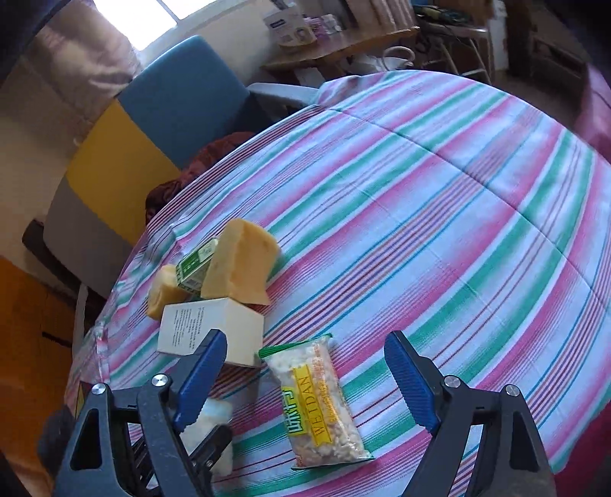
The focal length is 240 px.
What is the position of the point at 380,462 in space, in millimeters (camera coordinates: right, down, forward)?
(53, 135, 114)

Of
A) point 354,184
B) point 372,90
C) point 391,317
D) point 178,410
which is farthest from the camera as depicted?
point 372,90

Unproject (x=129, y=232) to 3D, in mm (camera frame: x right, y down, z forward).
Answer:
(-705, -139, 749)

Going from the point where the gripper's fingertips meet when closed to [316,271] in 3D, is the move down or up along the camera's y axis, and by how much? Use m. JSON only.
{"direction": "up", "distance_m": 0.032}

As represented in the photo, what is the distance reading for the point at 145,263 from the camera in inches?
14.23

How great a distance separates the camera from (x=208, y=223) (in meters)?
0.322

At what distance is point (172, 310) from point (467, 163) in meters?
0.338

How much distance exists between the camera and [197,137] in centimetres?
66.9

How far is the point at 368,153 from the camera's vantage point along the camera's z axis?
0.250 m

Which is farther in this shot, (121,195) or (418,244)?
(121,195)

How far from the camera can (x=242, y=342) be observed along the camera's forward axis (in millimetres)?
178

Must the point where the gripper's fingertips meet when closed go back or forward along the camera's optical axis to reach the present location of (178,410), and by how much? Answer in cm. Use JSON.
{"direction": "back", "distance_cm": 6.9}

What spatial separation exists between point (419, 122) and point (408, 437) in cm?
34.0

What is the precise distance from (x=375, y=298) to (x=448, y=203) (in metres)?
0.112

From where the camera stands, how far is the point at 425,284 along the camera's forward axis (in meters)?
0.163

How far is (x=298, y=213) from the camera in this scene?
25.2 centimetres

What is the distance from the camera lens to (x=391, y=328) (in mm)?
161

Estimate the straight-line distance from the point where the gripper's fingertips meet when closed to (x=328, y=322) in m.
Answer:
0.060

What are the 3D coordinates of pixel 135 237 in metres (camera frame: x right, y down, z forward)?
(-0.687, -0.119, 0.773)

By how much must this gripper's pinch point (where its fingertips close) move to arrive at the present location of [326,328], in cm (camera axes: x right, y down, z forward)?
(1.7, 1.3, 5.5)

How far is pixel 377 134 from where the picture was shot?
25.8 centimetres

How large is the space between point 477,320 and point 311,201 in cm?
20.1

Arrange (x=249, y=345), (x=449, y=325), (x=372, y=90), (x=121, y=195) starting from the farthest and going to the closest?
(x=121, y=195), (x=372, y=90), (x=249, y=345), (x=449, y=325)

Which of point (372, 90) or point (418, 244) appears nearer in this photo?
point (418, 244)

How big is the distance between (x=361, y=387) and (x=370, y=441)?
42 millimetres

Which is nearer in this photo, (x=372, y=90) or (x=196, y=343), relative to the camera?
(x=196, y=343)

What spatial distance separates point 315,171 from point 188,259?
18.6 cm
